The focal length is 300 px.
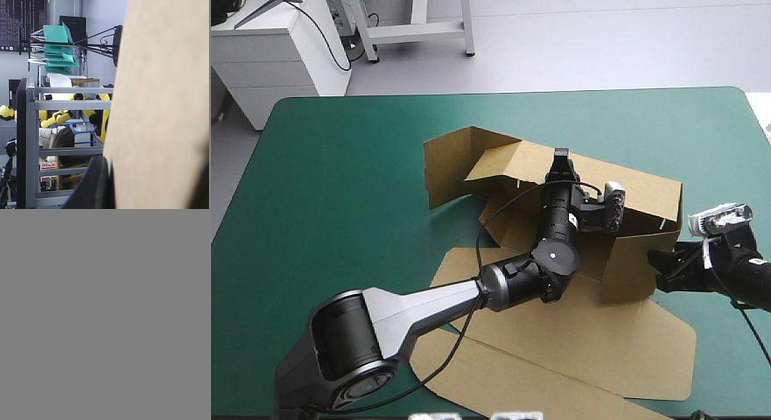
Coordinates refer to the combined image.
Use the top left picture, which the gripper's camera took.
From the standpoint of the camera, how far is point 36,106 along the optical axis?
5.885ft

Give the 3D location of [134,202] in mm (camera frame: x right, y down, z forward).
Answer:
(7, 24, 76)

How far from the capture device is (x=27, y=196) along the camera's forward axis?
194.4cm

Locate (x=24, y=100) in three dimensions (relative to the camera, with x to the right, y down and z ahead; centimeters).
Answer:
(-45.7, -2.4, 177.4)

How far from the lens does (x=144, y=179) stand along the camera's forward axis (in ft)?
0.23

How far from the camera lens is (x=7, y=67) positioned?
224.05 inches

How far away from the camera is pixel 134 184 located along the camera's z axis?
0.257ft

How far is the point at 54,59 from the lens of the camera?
12.064ft

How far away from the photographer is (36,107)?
1795 mm

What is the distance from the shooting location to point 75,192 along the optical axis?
9.0 centimetres
